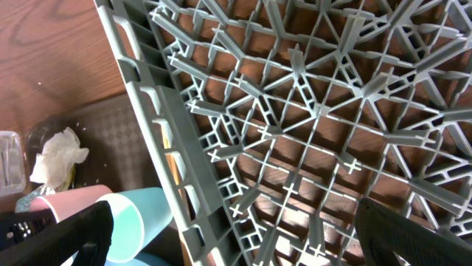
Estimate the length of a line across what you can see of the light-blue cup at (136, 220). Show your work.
Real span: about 6.5 cm
Endpoints: (132, 191), (141, 249)
Apparent span = sqrt((141 - 132)^2 + (249 - 191)^2) = 59 px
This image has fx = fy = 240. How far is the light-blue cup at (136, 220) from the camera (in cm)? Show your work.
Distance = focal length * real span / apparent span = 240 * 6.5 / 59 = 26.4 cm
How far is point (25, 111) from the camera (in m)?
0.442
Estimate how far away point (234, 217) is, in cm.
30.0
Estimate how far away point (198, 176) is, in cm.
27.9
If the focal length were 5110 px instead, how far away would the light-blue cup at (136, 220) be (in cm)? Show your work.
Distance = focal length * real span / apparent span = 5110 * 6.5 / 59 = 563.0 cm
